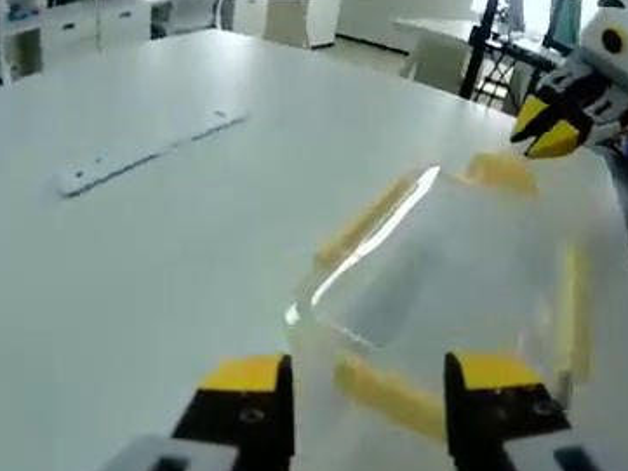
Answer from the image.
**Question:** Looking at this photo, would you say point (113, 80) is nearer to the camera than the thin white strip at (150, 148)? Answer yes or no.
**Answer:** no

**Question:** Let me know the depth of point (237, 46). Roughly is fine. Spell it out.
**Answer:** eighty-nine centimetres

**Question:** Can you tell how much farther the camera is from point (65, 70) than from point (479, 273)? Roughly is fine. Spell it out.
**Answer:** thirty-six centimetres

**Question:** How much distance separates the camera from point (423, 202)? Roughly is fine. Spell it out.
**Answer:** thirty-nine centimetres

